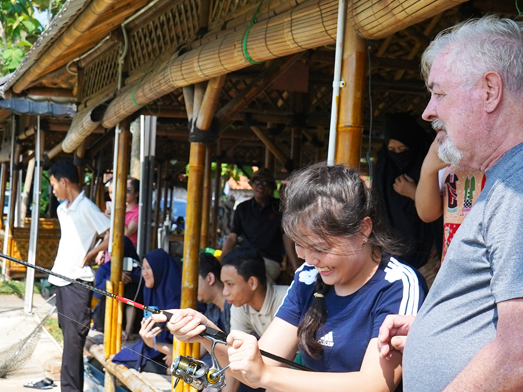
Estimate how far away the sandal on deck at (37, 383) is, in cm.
741.8
